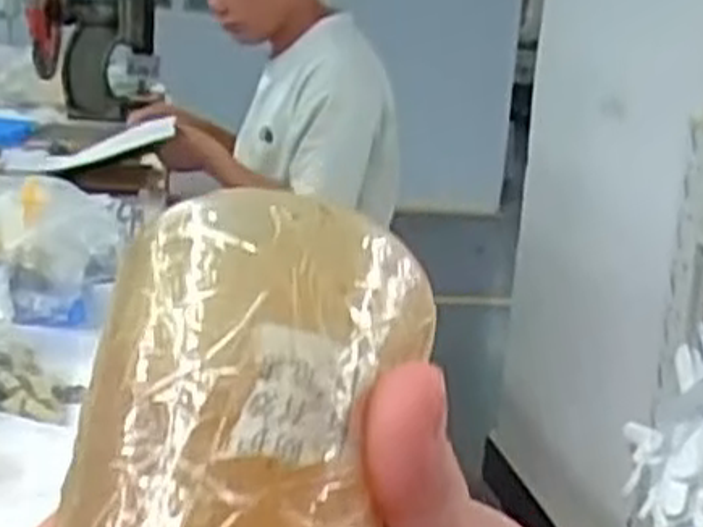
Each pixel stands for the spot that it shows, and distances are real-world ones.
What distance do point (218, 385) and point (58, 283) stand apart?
3.252ft

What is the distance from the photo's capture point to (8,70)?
2734mm

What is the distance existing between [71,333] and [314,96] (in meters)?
1.227

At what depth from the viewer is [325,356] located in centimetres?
19.2

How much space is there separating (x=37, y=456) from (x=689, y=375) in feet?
4.143

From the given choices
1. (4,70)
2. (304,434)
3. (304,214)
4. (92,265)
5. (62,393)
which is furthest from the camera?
(4,70)

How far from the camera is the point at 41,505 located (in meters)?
0.775

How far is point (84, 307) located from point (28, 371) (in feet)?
0.801

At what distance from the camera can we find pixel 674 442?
162.2 centimetres

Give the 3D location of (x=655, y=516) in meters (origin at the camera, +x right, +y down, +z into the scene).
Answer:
(0.452, 0.377, 1.610)

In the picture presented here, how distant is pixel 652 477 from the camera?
1678 mm

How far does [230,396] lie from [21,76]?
2697 mm

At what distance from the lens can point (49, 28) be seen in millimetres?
2546

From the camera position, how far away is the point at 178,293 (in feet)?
0.658

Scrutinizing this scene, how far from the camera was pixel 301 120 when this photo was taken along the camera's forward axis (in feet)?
7.209

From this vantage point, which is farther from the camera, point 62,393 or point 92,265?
point 92,265

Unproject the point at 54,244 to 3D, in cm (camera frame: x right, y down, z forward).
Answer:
(-29.4, -1.8, 113.8)

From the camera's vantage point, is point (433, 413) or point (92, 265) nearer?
point (433, 413)

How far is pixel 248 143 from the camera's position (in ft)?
6.610

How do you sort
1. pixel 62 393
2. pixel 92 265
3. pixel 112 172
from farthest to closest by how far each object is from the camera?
pixel 112 172 > pixel 92 265 > pixel 62 393

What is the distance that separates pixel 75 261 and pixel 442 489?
1.016 m

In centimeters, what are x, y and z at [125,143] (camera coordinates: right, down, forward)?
(-39.3, -21.0, 199.5)

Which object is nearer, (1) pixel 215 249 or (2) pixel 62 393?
(1) pixel 215 249
